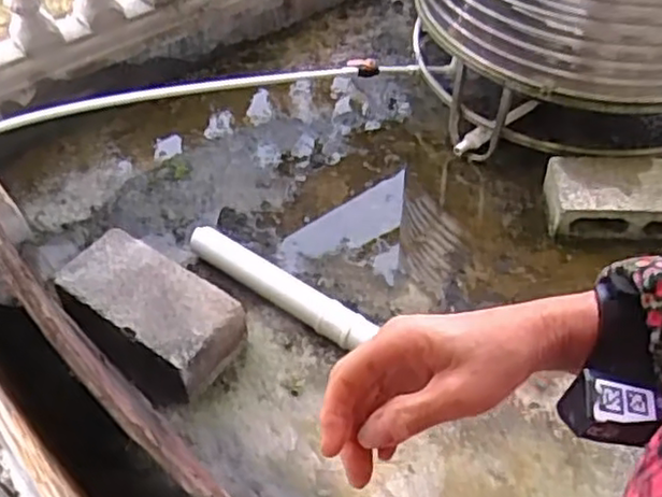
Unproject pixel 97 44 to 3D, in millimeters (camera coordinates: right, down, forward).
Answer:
(-664, -578, 2073)

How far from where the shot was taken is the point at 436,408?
384mm

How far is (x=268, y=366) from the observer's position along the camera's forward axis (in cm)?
161.7

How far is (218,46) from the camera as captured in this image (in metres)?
2.328

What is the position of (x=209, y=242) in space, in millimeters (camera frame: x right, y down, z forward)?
(-296, -14, 1768)

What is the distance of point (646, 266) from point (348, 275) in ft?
4.506

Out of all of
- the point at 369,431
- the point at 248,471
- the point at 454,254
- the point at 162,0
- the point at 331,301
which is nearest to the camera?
the point at 369,431

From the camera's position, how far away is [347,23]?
7.885ft

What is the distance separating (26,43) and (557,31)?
138.3cm

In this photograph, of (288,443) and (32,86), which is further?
(32,86)

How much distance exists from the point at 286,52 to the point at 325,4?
0.235m

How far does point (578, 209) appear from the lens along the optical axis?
173.7 cm

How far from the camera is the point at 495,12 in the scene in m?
1.715

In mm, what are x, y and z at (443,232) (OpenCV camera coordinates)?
(313, -43, 2021)

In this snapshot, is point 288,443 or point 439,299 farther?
point 439,299

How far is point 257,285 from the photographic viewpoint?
172.0 centimetres

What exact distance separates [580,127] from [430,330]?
1.894 metres

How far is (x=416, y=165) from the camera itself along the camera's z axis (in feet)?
6.689

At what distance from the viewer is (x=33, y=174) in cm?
206.5

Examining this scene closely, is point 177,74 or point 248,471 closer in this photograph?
point 248,471

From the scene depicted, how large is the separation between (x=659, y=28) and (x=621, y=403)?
1433mm

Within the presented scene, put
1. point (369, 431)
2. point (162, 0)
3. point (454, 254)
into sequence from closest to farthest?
point (369, 431)
point (454, 254)
point (162, 0)

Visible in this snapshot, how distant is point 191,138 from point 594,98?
3.619 ft
